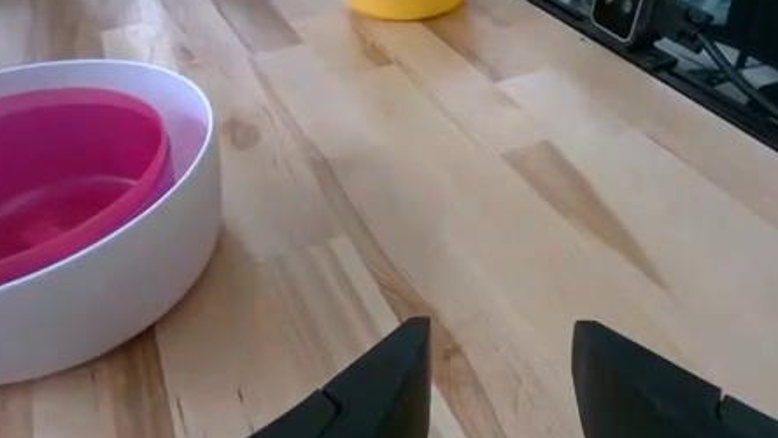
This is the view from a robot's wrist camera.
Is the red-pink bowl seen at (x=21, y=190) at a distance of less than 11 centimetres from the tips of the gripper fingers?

no

